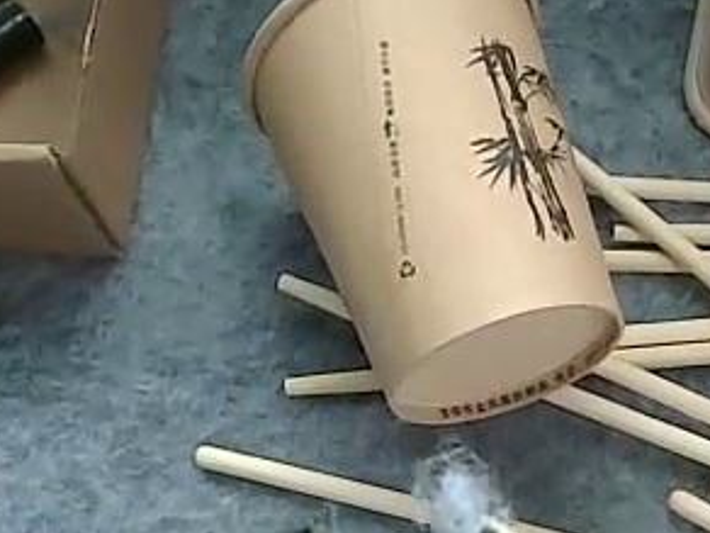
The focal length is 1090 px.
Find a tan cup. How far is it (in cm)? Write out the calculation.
Position in the image: (402, 93)
Edges: (309, 222), (567, 136)
Size in pixels = sqrt((567 - 309)**2 + (222 - 136)**2) = 272 px
Real size ~ 5.9 cm
Distance = focal length * real size / size in pixels = 1090 * 5.9 / 272 = 23.6 cm
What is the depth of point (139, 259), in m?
0.299
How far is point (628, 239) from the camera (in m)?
0.283
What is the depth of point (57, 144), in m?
0.311
